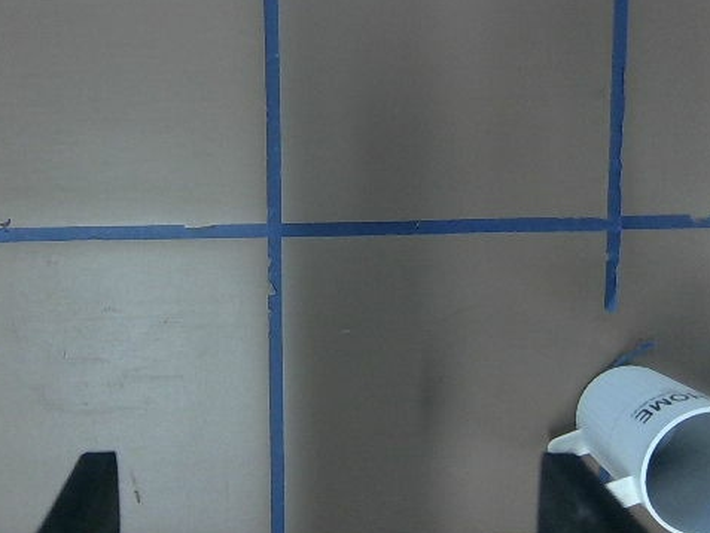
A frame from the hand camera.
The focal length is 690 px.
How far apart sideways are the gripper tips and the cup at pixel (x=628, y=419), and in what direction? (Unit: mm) It's 216mm to the right.
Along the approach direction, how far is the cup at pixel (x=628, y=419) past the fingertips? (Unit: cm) The cup at pixel (x=628, y=419) is 27cm ahead.
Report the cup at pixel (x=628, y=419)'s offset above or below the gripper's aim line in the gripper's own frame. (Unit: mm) It's 98mm down.
